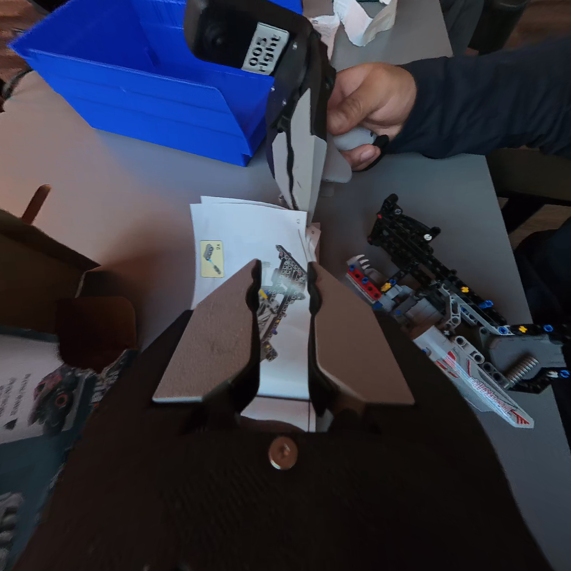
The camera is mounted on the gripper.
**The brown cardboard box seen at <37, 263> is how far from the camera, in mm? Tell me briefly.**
Approximately 227 millimetres.

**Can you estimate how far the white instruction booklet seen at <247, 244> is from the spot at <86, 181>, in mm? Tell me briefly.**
About 283 millimetres apart.

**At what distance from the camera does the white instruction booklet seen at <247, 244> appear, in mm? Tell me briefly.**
Maybe 225 millimetres.

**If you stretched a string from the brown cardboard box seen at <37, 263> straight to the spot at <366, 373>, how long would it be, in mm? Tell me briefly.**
It's about 306 millimetres.

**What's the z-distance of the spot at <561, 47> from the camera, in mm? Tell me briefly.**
256 millimetres or so.

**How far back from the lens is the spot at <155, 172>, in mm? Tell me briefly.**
Roughly 333 millimetres from the viewpoint.

